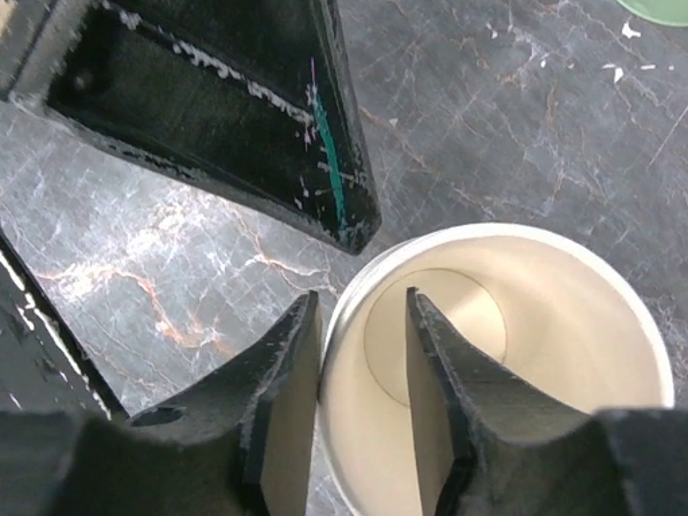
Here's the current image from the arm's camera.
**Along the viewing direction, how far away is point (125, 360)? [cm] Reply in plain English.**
Looking through the camera, point (125, 360) is about 32.7 cm away.

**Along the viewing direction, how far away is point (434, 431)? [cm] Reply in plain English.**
Looking through the camera, point (434, 431) is about 9.0 cm away.

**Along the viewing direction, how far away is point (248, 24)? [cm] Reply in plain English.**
Looking through the camera, point (248, 24) is about 11.7 cm away.

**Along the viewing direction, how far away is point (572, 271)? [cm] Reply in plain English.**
Looking through the camera, point (572, 271) is about 14.8 cm away.

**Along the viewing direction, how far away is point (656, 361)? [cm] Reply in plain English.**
Looking through the camera, point (656, 361) is about 14.1 cm away.

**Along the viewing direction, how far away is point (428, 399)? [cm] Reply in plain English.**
Looking through the camera, point (428, 399) is about 9.7 cm away.

